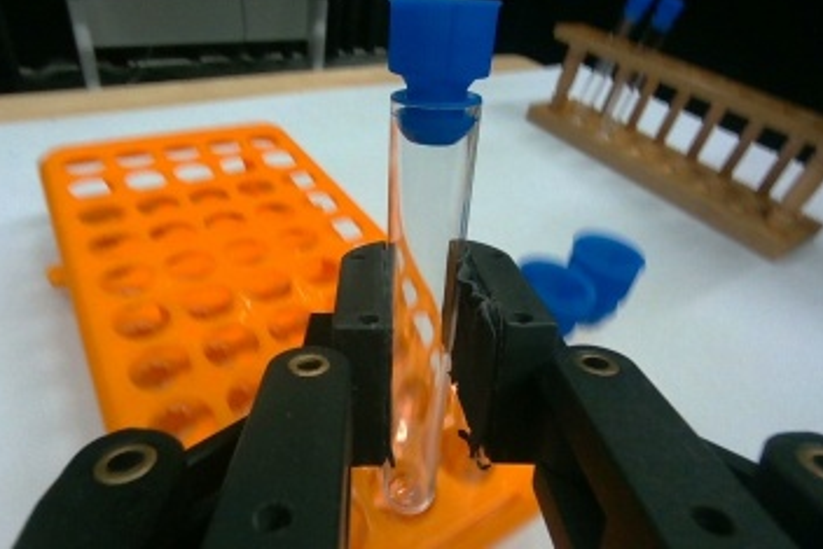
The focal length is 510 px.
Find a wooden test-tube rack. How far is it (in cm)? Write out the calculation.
Pixel: (751, 211)
Edges: (557, 86), (811, 193)
Size in pixels = √((811 - 557)² + (193 - 86)²) = 276 px
True size ≈ 21.4 cm
Depth = focal length × true size / size in pixels = 510 × 21.4 / 276 = 39.5 cm
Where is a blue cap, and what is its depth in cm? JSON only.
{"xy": [660, 17], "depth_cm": 38.1}
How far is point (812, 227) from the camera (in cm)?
36.5
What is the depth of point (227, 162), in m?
0.26
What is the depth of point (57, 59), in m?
1.87
